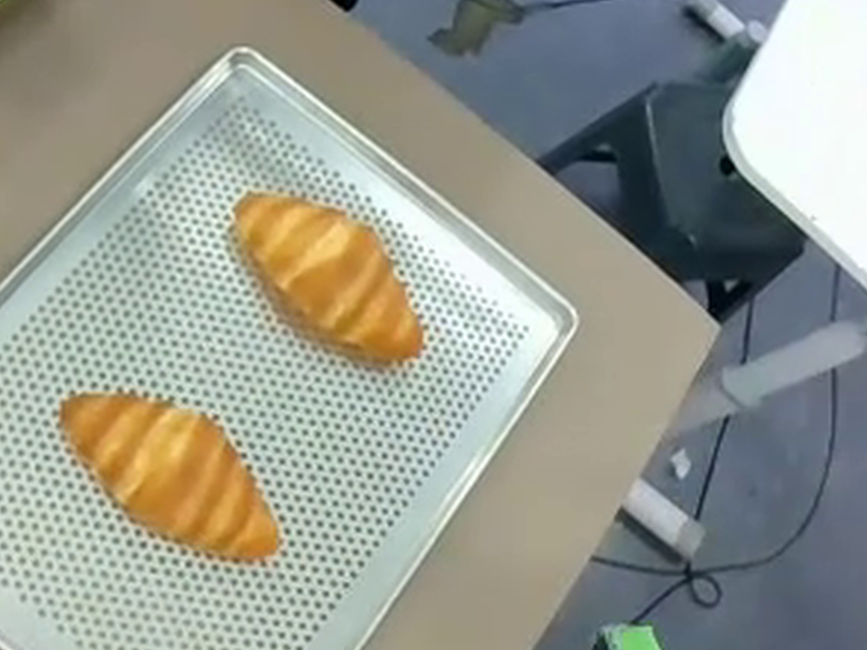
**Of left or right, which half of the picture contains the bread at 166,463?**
Left

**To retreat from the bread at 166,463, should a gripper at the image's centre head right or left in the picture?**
Right

